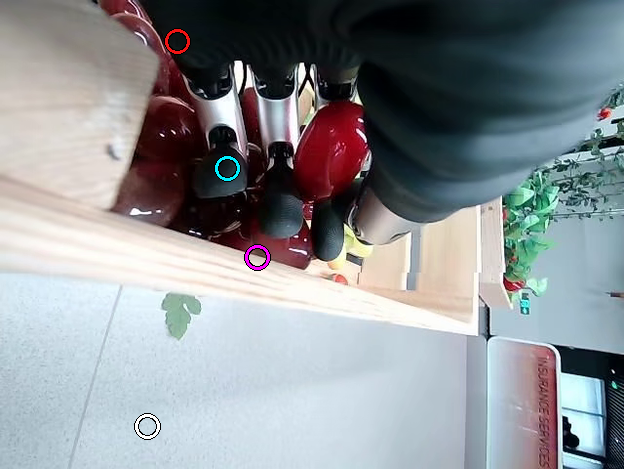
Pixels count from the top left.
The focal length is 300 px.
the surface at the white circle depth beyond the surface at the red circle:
56.2 cm
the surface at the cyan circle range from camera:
10.4 cm
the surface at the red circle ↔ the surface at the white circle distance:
76.5 cm
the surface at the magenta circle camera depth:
9.5 cm
